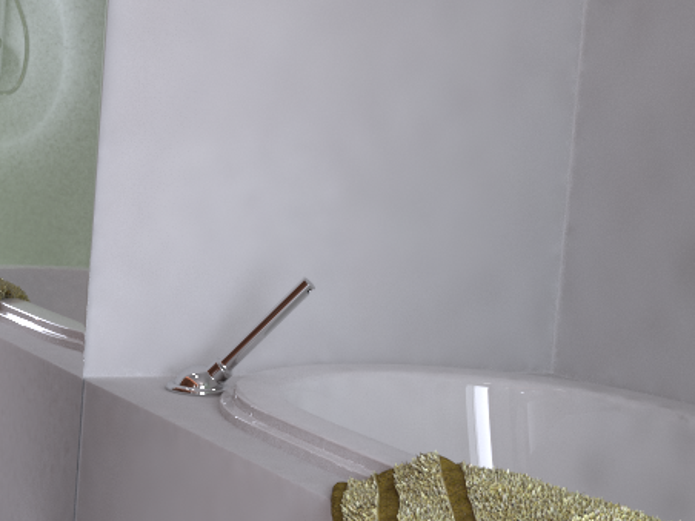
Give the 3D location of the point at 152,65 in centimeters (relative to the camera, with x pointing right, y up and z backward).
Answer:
(-34, 34, -234)

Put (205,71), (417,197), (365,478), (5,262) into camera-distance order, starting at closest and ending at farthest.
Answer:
(365,478) → (5,262) → (205,71) → (417,197)

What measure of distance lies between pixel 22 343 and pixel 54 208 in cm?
23

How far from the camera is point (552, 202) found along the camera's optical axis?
2.85 metres

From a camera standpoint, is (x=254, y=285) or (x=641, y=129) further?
(x=641, y=129)

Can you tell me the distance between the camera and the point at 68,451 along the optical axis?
2.31 metres

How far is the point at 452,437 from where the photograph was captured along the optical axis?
2522 mm

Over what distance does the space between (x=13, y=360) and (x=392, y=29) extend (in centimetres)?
95

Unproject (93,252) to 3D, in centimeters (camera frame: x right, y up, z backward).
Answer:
(-44, 1, -232)

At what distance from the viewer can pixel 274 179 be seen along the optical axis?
249 cm

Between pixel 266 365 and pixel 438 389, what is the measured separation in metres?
0.32

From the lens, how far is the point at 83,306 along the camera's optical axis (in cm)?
230

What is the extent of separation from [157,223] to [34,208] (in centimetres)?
24

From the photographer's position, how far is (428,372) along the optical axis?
2536 mm

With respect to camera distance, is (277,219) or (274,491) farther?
(277,219)

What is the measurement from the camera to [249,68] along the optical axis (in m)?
2.44

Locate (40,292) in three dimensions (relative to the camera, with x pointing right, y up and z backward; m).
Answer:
(-0.51, -0.05, -2.25)

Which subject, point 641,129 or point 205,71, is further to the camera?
point 641,129

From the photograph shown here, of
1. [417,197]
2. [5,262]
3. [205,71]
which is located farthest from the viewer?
[417,197]

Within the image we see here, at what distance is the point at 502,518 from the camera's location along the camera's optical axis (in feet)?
4.81

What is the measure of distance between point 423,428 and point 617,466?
0.34 meters

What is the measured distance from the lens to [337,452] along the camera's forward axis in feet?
5.96

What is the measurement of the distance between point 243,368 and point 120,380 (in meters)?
0.26
